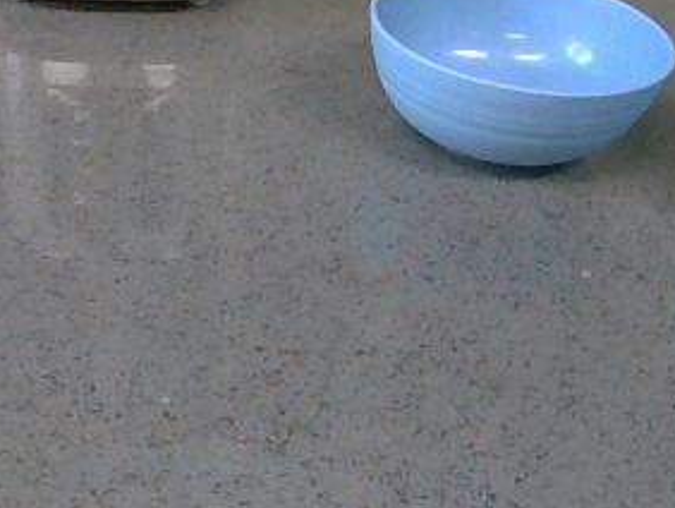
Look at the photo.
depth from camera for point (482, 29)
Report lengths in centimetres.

50.0

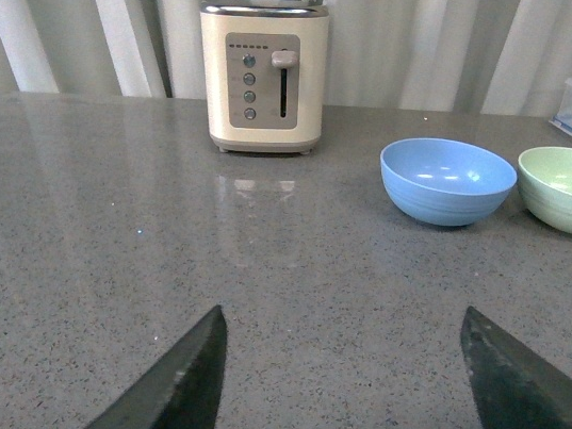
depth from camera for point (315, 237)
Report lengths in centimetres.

40.8

